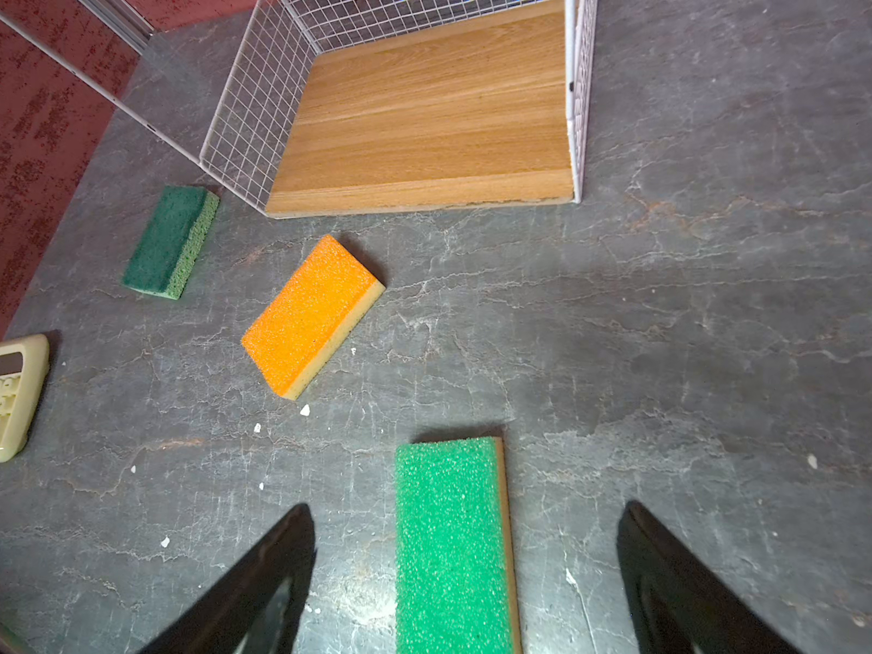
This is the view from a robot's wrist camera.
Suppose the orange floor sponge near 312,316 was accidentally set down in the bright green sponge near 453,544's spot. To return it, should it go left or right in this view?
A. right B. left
B
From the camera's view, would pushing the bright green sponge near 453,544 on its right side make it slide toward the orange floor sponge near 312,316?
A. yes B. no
A
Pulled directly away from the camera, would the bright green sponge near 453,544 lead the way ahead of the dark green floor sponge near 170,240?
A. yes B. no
B
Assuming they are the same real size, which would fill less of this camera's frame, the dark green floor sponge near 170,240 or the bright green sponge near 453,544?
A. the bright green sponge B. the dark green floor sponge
B
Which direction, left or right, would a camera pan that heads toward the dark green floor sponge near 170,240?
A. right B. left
B
